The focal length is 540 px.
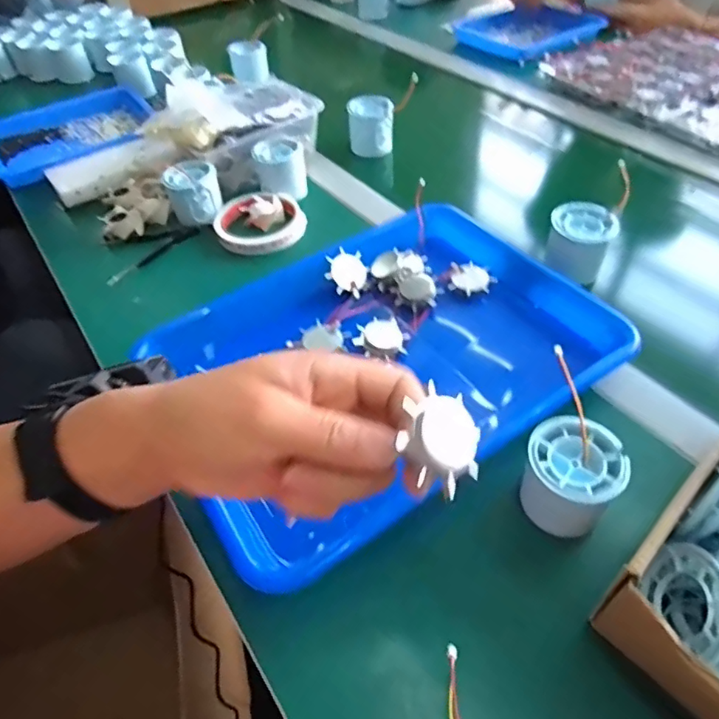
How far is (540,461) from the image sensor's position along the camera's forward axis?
0.322 m

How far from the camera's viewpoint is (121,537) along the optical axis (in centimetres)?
95.2

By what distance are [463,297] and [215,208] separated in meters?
0.285

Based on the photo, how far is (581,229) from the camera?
48.2 cm

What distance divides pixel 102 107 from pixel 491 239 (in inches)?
24.97

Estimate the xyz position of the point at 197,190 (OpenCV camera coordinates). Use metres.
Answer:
(-0.166, -0.172, 0.555)

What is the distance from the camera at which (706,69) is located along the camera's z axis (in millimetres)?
740

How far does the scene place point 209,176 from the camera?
0.565m

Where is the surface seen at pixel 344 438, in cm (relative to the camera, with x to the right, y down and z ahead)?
(-0.6, 3.3, 23.1)

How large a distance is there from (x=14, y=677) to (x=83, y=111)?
0.895 metres

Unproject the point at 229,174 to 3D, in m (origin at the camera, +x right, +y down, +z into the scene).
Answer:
(-0.147, -0.209, 0.613)

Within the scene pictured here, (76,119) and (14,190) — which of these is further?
(76,119)

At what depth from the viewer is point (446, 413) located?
0.238 meters

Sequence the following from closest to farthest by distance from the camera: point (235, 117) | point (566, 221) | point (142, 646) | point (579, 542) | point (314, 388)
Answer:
1. point (314, 388)
2. point (579, 542)
3. point (566, 221)
4. point (235, 117)
5. point (142, 646)

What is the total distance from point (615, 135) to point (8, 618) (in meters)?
1.162

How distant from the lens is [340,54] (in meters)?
1.214

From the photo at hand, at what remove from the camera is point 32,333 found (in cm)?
79.4

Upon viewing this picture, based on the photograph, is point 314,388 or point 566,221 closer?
point 314,388

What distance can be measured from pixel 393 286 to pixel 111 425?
28.4 centimetres

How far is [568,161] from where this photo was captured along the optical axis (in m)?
1.161

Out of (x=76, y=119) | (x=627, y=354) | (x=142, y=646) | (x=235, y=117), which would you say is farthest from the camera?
(x=142, y=646)

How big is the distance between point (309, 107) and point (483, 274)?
0.316 metres
